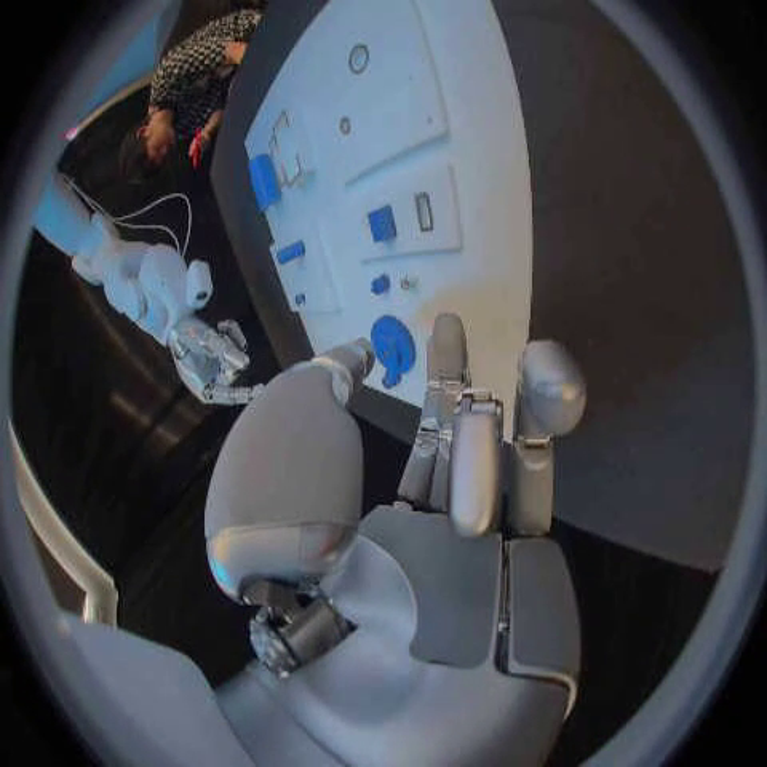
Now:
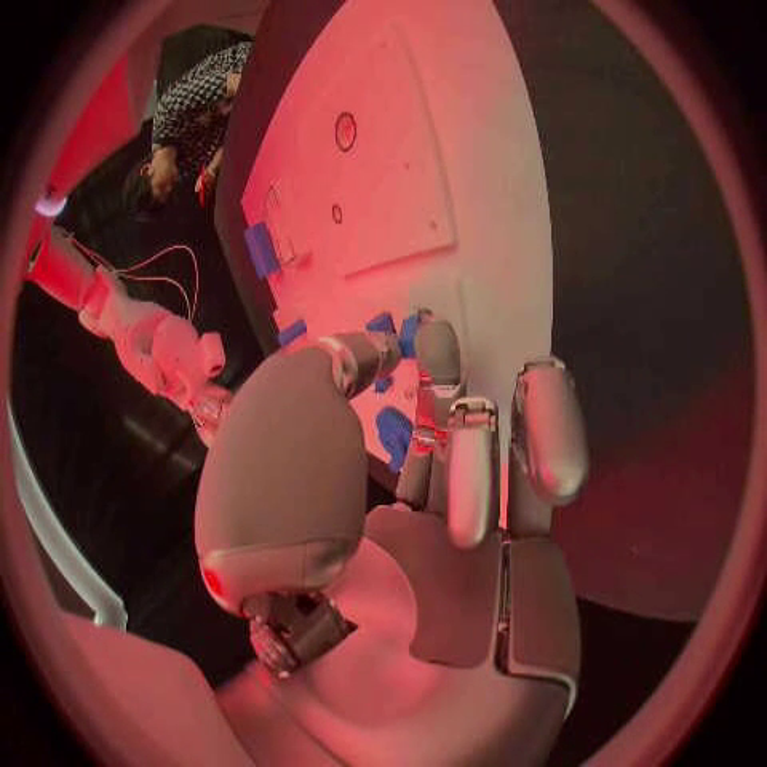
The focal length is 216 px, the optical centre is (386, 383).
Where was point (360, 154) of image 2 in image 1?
[370, 74]
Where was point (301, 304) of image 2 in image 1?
[301, 223]
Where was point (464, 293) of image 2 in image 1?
[456, 176]
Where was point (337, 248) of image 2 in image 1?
[343, 156]
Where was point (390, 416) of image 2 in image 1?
[387, 322]
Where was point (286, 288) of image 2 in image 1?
[287, 209]
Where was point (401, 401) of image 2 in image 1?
[396, 305]
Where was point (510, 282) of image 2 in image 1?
[494, 162]
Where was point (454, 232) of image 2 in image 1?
[447, 127]
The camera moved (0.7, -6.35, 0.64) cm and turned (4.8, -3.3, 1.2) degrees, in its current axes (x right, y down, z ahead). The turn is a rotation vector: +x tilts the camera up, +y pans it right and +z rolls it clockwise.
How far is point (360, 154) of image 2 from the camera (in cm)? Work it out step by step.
In image 1: (370, 74)
Lens distortion: too large to triangulate
Depth ≈ 11.1 cm
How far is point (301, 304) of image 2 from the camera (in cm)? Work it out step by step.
In image 1: (301, 223)
Lens distortion: too large to triangulate
Depth ≈ 26.7 cm
